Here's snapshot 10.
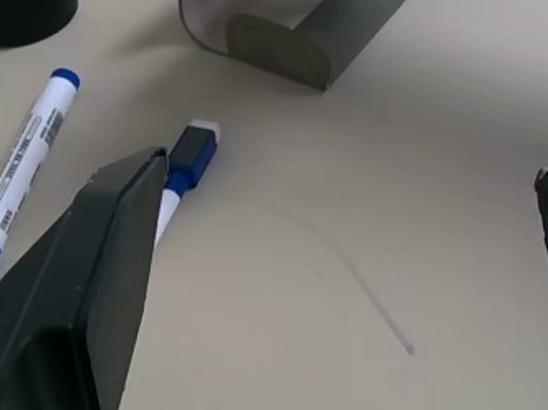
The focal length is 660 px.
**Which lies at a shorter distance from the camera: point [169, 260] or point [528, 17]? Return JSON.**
{"answer": "point [169, 260]"}

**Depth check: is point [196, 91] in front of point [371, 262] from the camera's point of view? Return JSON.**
{"answer": false}

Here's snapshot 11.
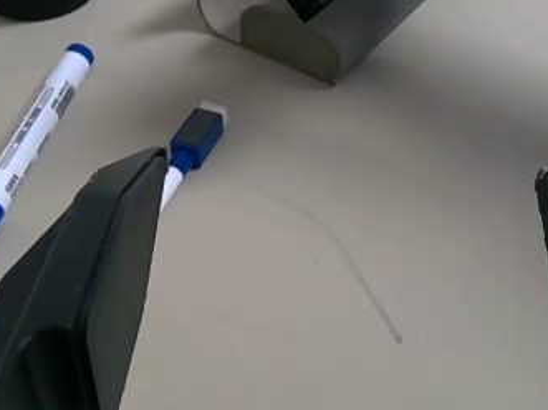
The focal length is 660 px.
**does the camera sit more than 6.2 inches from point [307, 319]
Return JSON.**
{"answer": true}

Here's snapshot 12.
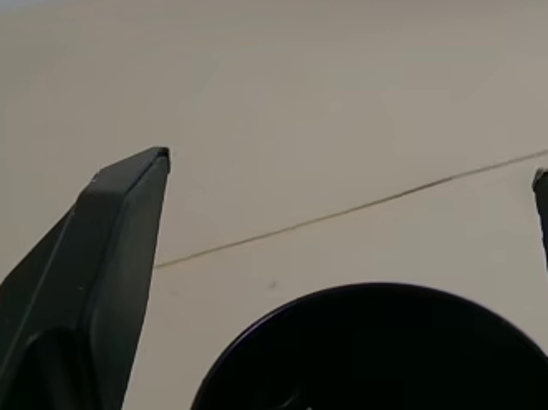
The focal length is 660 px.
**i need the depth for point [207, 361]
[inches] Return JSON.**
{"answer_in": 12.3}

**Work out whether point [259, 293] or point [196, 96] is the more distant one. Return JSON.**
{"answer": "point [196, 96]"}

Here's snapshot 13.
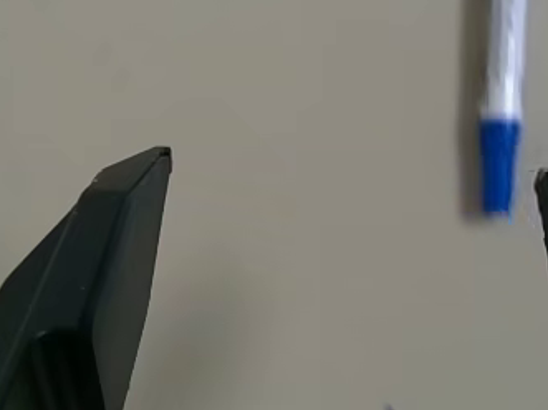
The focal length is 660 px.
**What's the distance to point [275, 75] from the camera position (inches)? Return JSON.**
{"answer_in": 9.7}

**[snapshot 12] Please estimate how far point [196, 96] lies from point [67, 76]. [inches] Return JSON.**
{"answer_in": 5.8}

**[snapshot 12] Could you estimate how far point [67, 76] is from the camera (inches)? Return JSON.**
{"answer_in": 23.7}

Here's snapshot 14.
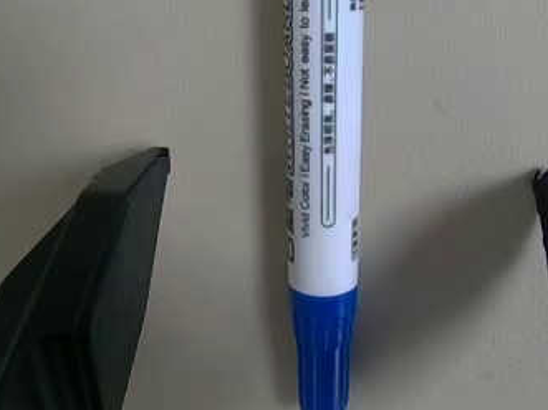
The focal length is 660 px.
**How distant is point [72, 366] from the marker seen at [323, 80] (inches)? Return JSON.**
{"answer_in": 2.5}

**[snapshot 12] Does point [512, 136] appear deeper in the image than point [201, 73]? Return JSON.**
{"answer": false}

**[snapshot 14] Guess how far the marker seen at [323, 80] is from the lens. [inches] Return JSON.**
{"answer_in": 4.5}

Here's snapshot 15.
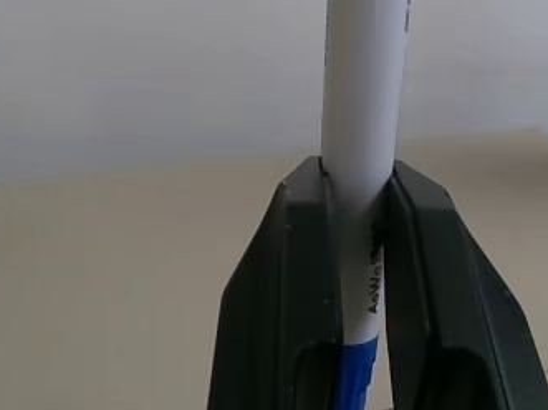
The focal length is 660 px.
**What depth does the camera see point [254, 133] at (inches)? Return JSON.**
{"answer_in": 44.4}

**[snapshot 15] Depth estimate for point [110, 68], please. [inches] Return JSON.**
{"answer_in": 40.1}

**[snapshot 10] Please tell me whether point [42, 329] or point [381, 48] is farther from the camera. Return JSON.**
{"answer": "point [381, 48]"}

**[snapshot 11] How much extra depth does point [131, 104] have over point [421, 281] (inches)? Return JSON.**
{"answer_in": 2.3}

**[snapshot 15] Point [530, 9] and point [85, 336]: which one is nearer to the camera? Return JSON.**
{"answer": "point [85, 336]"}

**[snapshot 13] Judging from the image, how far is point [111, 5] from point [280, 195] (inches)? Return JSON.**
{"answer_in": 4.0}

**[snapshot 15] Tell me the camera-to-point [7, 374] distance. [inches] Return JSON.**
{"answer_in": 19.8}

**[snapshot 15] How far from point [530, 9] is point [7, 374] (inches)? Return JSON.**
{"answer_in": 47.0}

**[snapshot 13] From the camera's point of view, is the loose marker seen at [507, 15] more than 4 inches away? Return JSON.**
{"answer": true}

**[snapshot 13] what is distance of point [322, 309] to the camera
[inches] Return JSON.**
{"answer_in": 9.6}

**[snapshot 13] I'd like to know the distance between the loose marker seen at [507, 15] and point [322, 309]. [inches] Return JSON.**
{"answer_in": 4.9}

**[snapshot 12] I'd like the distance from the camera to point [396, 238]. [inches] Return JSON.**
{"answer_in": 14.3}

